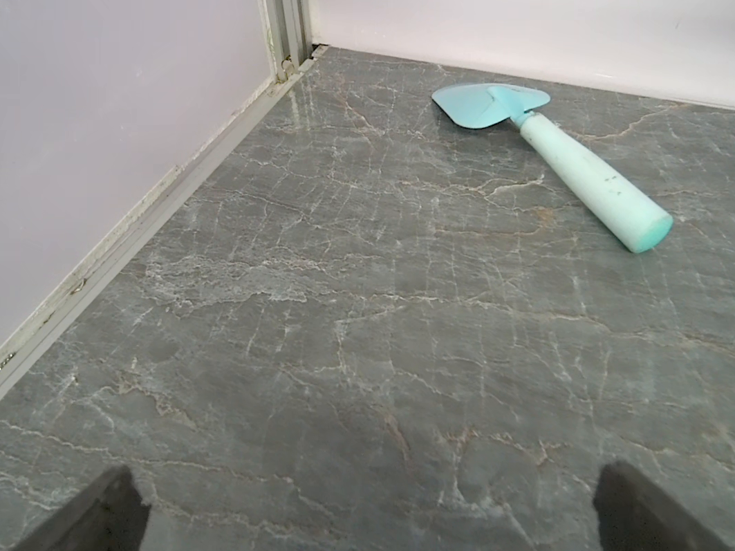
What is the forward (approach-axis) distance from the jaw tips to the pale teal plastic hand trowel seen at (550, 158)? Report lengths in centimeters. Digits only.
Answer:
21.7
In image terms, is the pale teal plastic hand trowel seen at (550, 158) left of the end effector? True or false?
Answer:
false
